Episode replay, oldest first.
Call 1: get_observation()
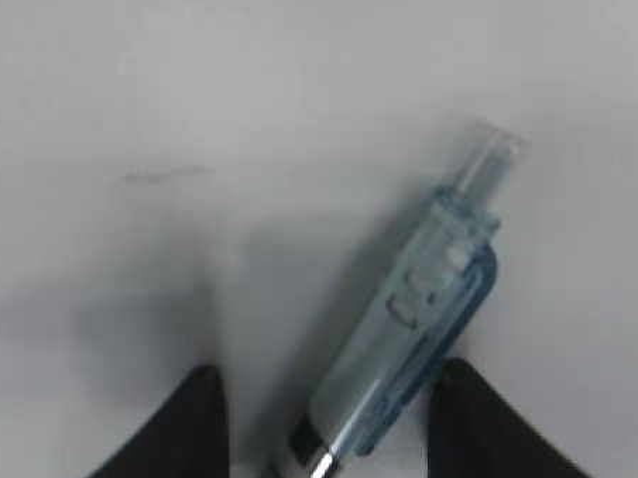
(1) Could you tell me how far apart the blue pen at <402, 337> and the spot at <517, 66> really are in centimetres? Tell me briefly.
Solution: Best guess: 4.3 centimeters.
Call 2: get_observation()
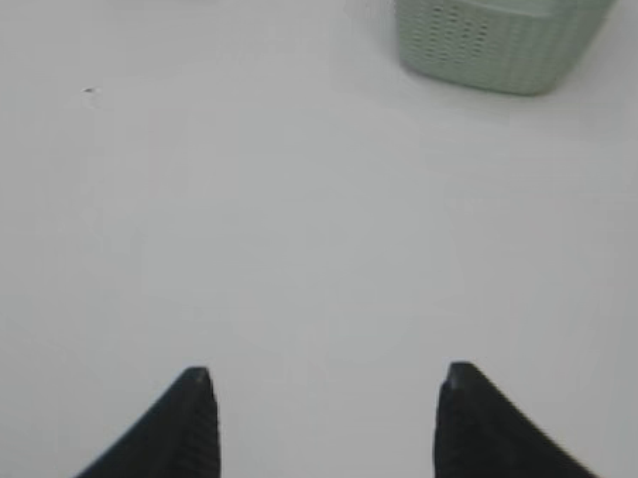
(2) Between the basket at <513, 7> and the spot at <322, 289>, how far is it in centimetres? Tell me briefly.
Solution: About 22.3 centimeters, straight-line.
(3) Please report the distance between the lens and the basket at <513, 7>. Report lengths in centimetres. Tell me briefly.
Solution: 44.8 centimeters.
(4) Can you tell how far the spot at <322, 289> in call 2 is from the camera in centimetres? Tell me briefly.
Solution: 39.6 centimeters or so.
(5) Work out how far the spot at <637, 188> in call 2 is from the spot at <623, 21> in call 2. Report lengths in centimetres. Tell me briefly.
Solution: Around 18.2 centimeters, point to point.
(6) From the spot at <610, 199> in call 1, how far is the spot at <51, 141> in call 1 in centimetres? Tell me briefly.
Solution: Roughly 8.3 centimeters.
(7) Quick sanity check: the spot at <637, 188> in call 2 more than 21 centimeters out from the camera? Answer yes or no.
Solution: Yes
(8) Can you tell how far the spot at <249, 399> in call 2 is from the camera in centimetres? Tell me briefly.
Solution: Close to 35.6 centimeters.
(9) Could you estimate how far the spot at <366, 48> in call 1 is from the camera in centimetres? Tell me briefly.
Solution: 9.5 centimeters from the camera.
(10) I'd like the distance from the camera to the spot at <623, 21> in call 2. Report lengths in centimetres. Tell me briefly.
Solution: 56.0 centimeters, roughly.
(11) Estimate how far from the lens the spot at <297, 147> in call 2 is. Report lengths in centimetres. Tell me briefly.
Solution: Estimated at 46.0 centimeters.
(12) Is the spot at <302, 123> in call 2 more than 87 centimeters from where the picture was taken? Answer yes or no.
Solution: No
